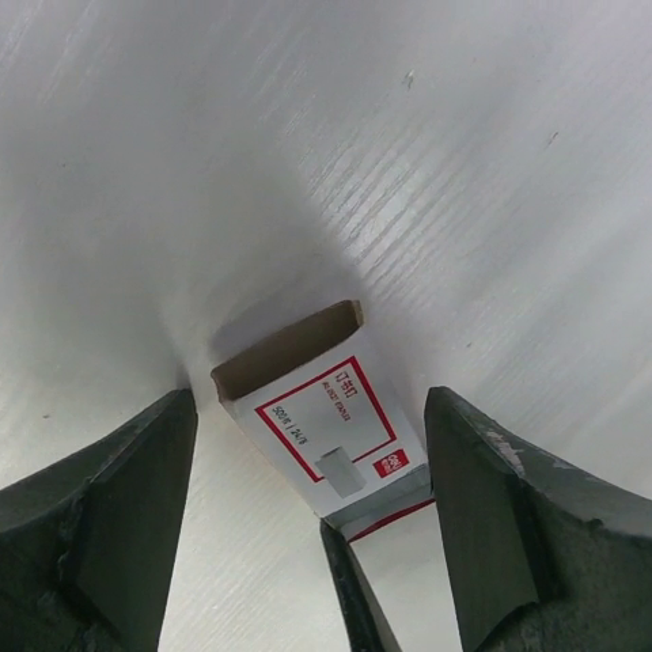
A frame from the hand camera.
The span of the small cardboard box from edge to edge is 3.6 centimeters.
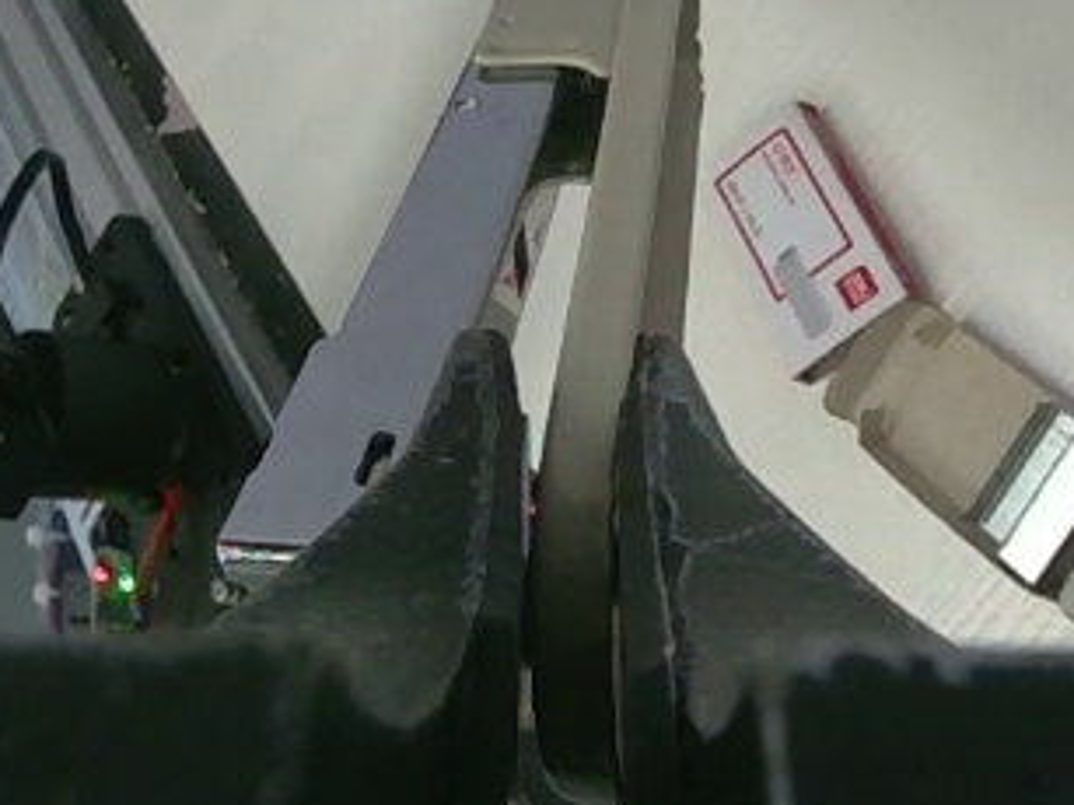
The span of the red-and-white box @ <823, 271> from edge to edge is 3.9 centimeters.
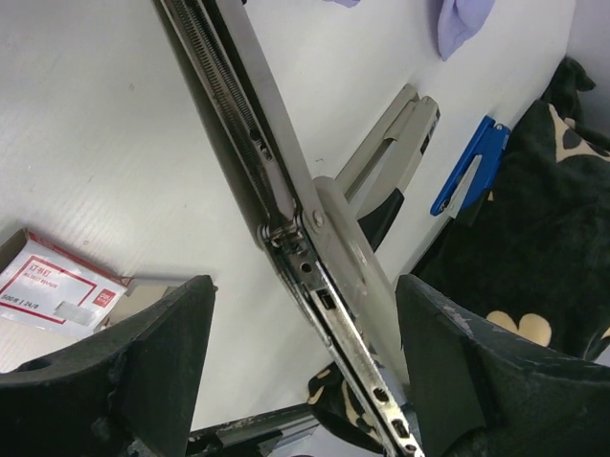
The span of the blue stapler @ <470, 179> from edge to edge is 5.3 centimeters.
